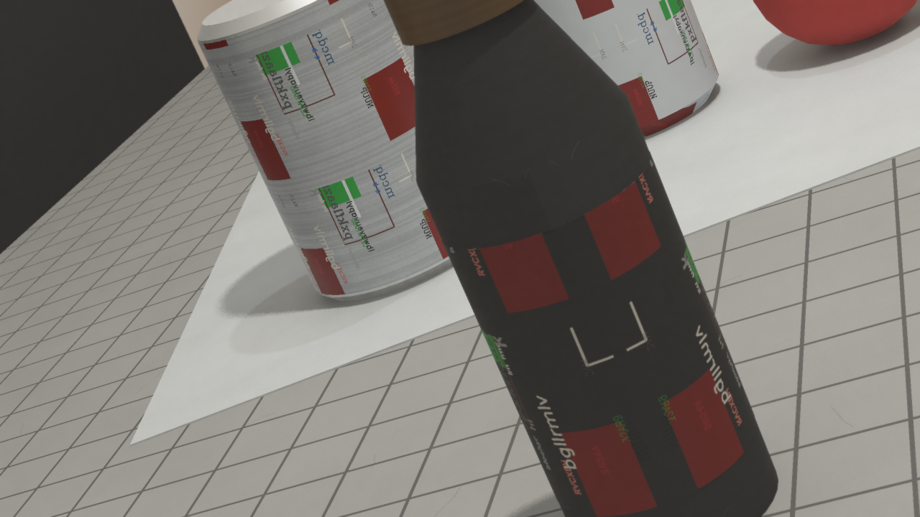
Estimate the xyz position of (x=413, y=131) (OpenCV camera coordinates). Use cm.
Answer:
(-1.6, -4.4, 60.1)

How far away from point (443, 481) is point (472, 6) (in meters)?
0.159

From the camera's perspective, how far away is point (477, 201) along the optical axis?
0.349 meters

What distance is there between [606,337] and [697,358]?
0.89 inches

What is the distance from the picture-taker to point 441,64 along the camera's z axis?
34.9cm

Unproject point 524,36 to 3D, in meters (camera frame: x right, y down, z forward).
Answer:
(0.013, -0.045, 0.348)

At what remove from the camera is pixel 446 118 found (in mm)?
350

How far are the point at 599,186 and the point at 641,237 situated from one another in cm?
1.5

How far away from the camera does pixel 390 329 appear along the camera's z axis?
0.582 m

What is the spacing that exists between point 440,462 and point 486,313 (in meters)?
0.115

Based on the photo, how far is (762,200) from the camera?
552 millimetres

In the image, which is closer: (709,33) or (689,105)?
(689,105)

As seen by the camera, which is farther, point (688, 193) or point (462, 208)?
point (688, 193)

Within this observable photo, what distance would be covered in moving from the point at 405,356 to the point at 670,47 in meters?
0.176

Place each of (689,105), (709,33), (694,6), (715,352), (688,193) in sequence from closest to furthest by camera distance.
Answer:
(715,352) → (688,193) → (689,105) → (709,33) → (694,6)

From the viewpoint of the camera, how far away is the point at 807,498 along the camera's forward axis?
0.377m

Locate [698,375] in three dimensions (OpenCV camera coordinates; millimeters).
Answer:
(50, 25, 365)

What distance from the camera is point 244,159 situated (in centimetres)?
92.0

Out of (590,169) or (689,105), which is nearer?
(590,169)

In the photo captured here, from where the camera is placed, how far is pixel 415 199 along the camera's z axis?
604 mm

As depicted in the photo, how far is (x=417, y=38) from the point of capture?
1.145 ft

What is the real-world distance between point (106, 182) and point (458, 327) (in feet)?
1.659

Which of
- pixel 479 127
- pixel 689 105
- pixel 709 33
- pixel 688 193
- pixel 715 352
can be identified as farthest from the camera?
pixel 709 33
